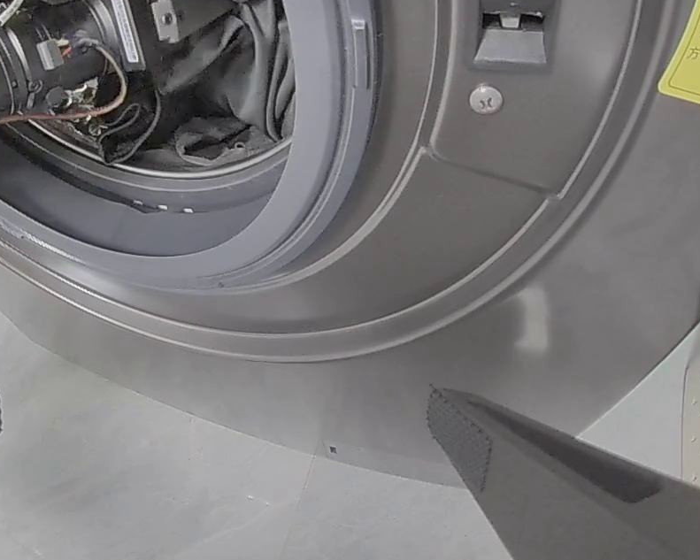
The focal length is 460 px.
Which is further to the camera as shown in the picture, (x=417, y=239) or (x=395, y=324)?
(x=395, y=324)

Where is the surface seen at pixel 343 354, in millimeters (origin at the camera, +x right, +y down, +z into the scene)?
(-3, 39, 254)

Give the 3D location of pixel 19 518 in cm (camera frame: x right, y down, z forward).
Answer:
(-35.8, 31.2, 44.1)

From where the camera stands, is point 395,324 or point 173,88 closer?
point 395,324

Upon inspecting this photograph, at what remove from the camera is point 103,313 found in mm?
320

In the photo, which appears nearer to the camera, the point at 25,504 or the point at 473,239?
the point at 473,239

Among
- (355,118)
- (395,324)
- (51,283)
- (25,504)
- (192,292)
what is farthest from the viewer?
(25,504)

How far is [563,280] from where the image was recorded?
0.164 metres

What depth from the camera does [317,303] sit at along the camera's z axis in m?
0.222

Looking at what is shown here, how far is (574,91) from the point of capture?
4.21 inches

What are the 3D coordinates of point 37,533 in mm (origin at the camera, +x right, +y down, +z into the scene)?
(-327, 319, 435)

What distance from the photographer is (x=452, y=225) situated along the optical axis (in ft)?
0.515

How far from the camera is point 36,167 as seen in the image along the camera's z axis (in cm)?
27.1

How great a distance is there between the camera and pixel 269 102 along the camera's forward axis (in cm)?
28.1

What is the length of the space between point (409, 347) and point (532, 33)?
0.159m

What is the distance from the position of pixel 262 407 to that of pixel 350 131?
12.30 inches

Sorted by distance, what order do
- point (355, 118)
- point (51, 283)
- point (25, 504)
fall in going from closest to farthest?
point (355, 118) → point (51, 283) → point (25, 504)

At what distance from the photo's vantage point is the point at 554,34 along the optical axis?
0.097 meters

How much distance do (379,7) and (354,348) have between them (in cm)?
17.8

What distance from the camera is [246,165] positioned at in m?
0.266

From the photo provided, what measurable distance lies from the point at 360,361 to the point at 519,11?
195mm

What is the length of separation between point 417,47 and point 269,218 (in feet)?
0.307

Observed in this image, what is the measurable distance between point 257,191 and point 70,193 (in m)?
0.145
